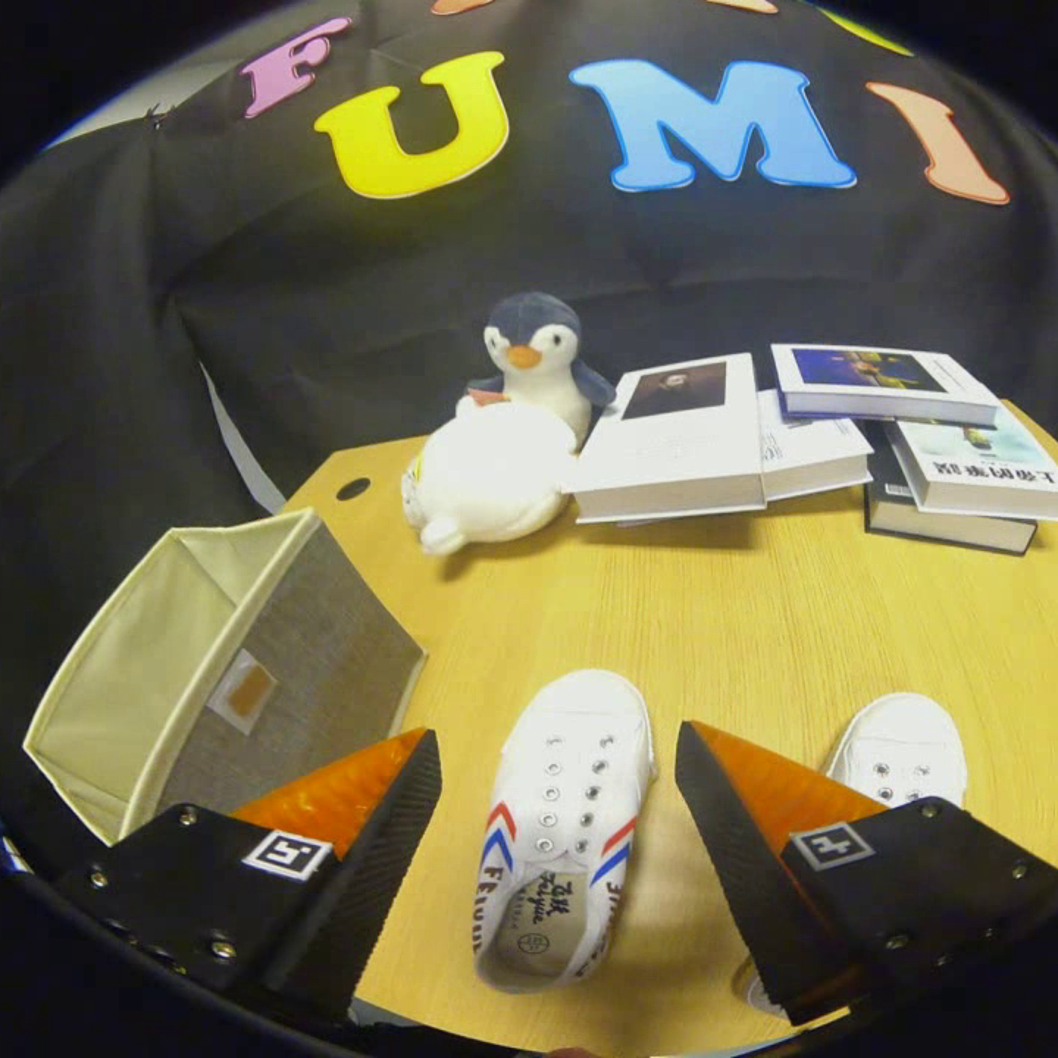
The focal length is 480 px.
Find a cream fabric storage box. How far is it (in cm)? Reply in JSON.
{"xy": [238, 673], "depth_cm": 19.4}
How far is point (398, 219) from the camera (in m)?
0.556
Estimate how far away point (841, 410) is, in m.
0.398
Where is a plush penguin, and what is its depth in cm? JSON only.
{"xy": [532, 335], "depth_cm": 44.3}
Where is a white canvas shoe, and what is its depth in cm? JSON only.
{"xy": [578, 751], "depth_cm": 22.6}
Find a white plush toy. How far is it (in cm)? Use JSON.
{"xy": [487, 475], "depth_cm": 41.6}
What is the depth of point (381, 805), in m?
0.094
